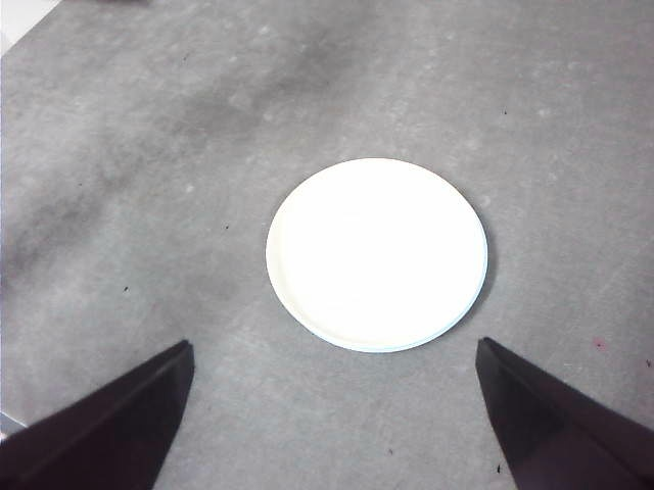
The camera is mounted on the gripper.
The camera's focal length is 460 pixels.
The camera sees the point at column 620, row 466 at a depth of 6.9 centimeters.
The estimated depth of the point at column 425, row 86 from the camera is 57.3 centimeters.
In camera coordinates, the point at column 629, row 283 has a depth of 40.8 centimeters.
The point at column 609, row 126 has a depth from the camera of 49.9 centimeters.
Between the point at column 15, row 323 and the point at column 592, row 323, the object deeper in the scene is the point at column 15, row 323.
The camera sees the point at column 366, row 464 at a depth of 36.5 centimeters.
The distance separating the point at column 629, row 283 and the point at column 425, row 86 is roughly 32.0 centimeters.
